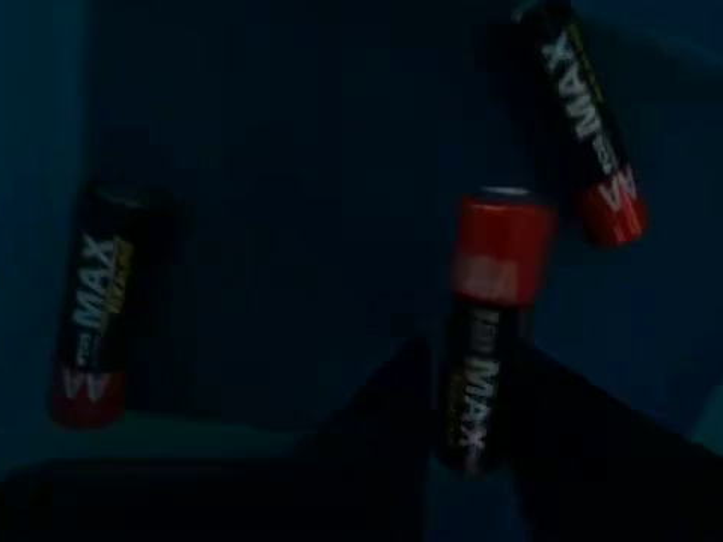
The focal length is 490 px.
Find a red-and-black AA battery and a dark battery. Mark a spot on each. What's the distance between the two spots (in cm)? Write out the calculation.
Red-and-black AA battery: at (506, 232), depth: about 8.0 cm
Dark battery: at (115, 255), depth: about 9.0 cm
Gap across the image: about 7.1 cm
Depth gap = 9.0 - 8.0 = 1.0 cm
Total distance = sqrt(gap across the image^2 + depth gap^2) = sqrt(7.1^2 + 1.0^2) = 7.2 cm
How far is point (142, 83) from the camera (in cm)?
8.7
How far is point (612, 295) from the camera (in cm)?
12.0
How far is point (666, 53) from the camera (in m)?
0.102
